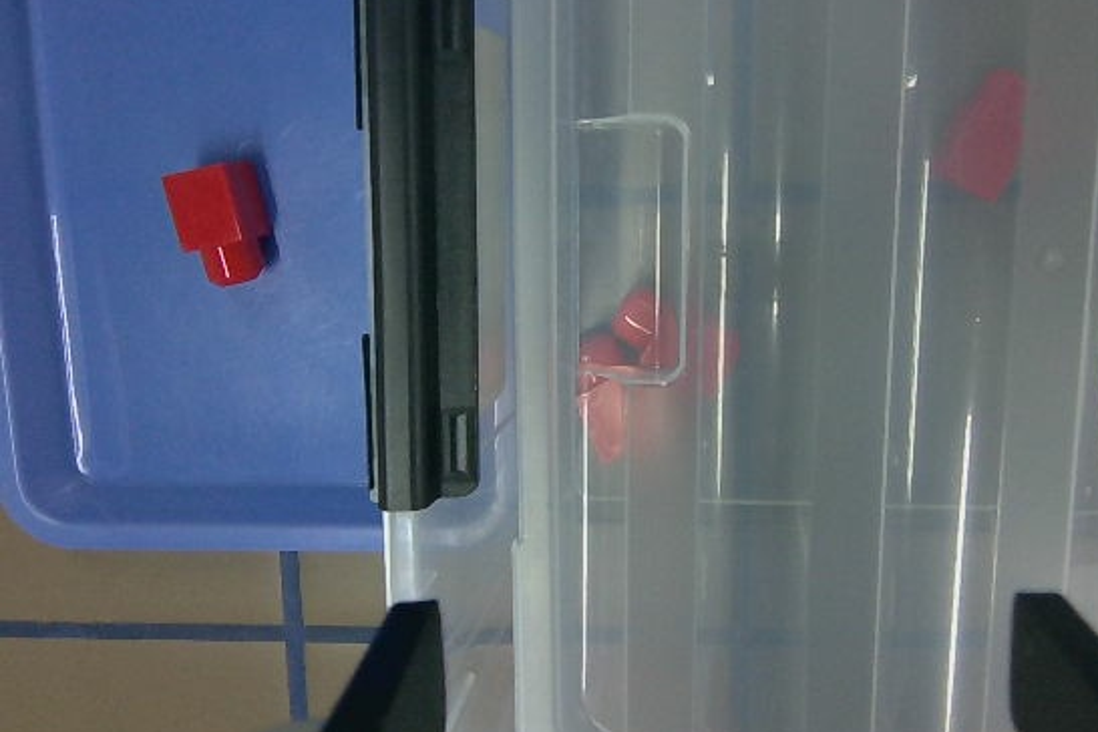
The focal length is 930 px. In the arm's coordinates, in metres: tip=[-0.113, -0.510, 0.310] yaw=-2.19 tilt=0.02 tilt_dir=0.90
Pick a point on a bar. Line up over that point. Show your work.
Bar: at (419, 218)
Spot straight below the gripper: (690, 328)
Gap right in the image ≈ -0.087 m
Gap up in the image ≈ 0.063 m
Image right, in the arm's axes = (cos(yaw), sin(yaw)) = (cos(-2.19), sin(-2.19)) = (-0.580, -0.814)
Image up, in the arm's axes = (-sin(yaw), cos(yaw)) = (0.814, -0.580)
Move = gap right · image right + gap up · image up = -0.087 · (-0.580, -0.814) + 0.063 · (0.814, -0.580) = (0.102, 0.034) m
Goal = tip + move = (-0.113, -0.510) + (0.102, 0.034) = (-0.011, -0.476) m
Length of the move = √(0.102² + 0.034²) = 0.108 m
Lined up before the move (within 0.02 m)? 0.108 ≥ 0.02, so no
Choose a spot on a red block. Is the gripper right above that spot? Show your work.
Red block: at (214, 222)
Spot straight below the gripper: (690, 328)
Gap right in the image ≈ -0.221 m
Gap up in the image ≈ 0.057 m
Image right, in the arm's axes = (cos(yaw), sin(yaw)) = (cos(-2.19), sin(-2.19)) = (-0.580, -0.814)
Image up, in the arm's axes = (-sin(yaw), cos(yaw)) = (0.814, -0.580)
Move = gap right · image right + gap up · image up = -0.221 · (-0.580, -0.814) + 0.057 · (0.814, -0.580) = (0.175, 0.147) m
Goal = tip + move = (-0.113, -0.510) + (0.175, 0.147) = (0.062, -0.363) m
Length of the move = √(0.175² + 0.147²) = 0.229 m
Lined up (within 0.02 m)? 0.229 ≥ 0.02, so no
